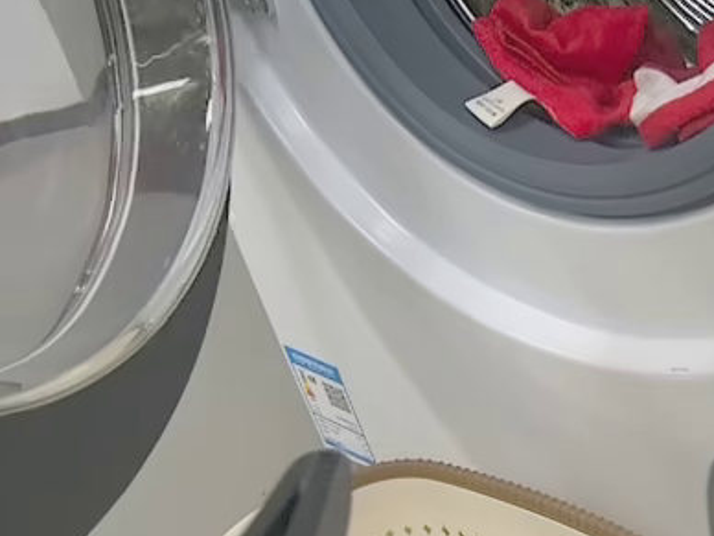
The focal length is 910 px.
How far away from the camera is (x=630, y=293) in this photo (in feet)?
1.409

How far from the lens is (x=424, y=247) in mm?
521

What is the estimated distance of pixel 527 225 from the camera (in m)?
0.459

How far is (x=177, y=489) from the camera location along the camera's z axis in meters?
0.784

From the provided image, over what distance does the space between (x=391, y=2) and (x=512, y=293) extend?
0.546ft

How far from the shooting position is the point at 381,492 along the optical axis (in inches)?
21.42

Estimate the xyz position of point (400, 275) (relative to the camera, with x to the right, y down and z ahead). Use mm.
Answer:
(26, 5, 528)

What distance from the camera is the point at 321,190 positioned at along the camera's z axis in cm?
53.9

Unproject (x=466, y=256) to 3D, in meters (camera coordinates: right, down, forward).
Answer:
(0.061, -0.006, 0.503)

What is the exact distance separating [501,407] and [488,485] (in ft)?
0.158

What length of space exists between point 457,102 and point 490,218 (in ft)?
0.204

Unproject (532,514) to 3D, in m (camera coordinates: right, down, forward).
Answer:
(0.098, 0.139, 0.491)

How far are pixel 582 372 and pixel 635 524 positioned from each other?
11.0 cm

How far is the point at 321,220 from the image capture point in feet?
1.833

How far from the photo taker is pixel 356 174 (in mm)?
534

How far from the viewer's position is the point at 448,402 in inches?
22.54
